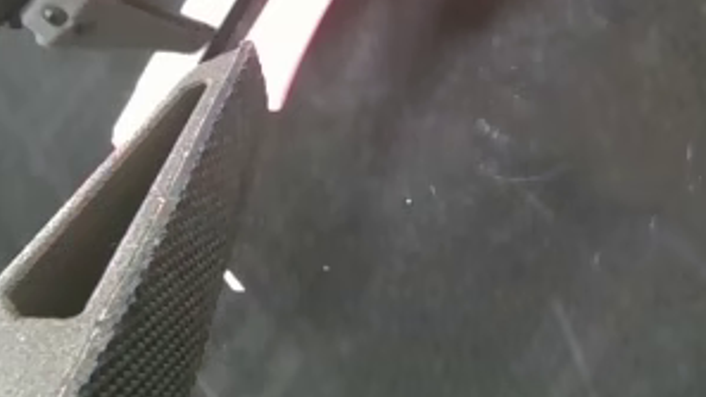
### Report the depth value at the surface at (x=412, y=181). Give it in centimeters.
It's roughly 31 centimeters from the lens.

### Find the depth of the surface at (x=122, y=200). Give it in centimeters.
The surface at (x=122, y=200) sits about 11 centimeters away.

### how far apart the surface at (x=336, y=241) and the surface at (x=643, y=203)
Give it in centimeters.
About 13 centimeters.

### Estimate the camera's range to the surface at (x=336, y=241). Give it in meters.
Depth: 0.33 meters.

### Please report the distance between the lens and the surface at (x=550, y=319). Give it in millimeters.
274 millimeters from the camera.

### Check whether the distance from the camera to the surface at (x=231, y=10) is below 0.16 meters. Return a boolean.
False

